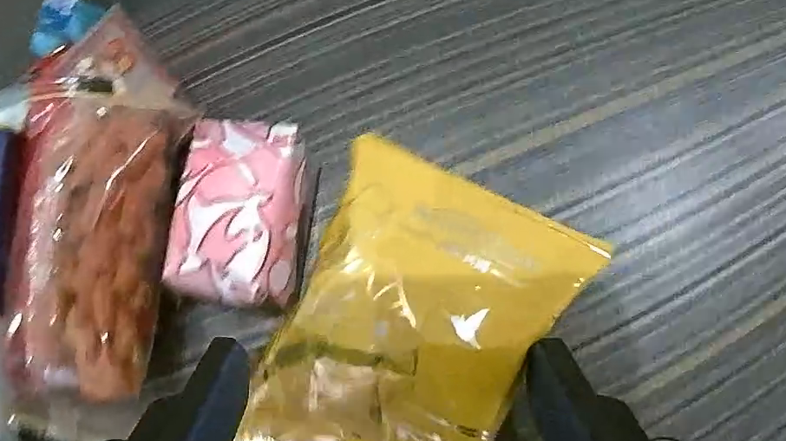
Prompt: would the pink patterned packet be more than 0.6 inches across
Response: yes

Prompt: Distance from camera: which is greater, the large yellow snack bag or the pink patterned packet?
Response: Looks like the pink patterned packet.

